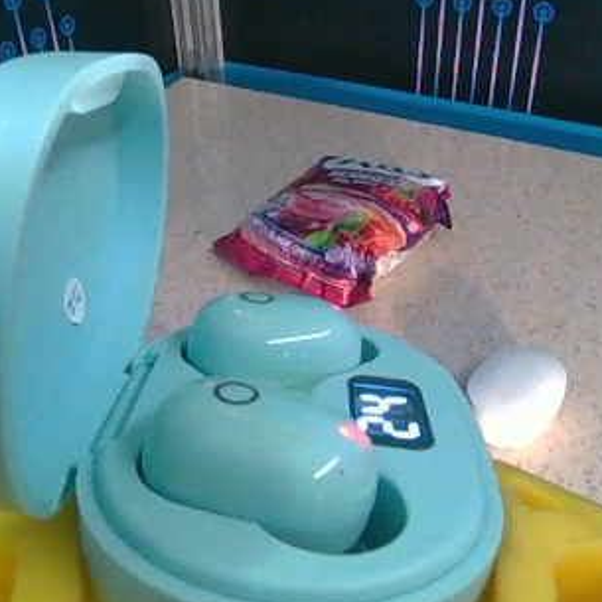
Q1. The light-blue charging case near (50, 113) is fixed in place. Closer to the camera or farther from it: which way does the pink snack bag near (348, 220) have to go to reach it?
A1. closer

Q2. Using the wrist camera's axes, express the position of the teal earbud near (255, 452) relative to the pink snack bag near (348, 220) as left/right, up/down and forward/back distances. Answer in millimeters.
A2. left by 44 mm, down by 24 mm, back by 419 mm

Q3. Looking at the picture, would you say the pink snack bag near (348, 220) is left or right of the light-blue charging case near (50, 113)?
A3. right

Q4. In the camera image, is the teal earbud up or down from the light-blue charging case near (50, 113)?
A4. down

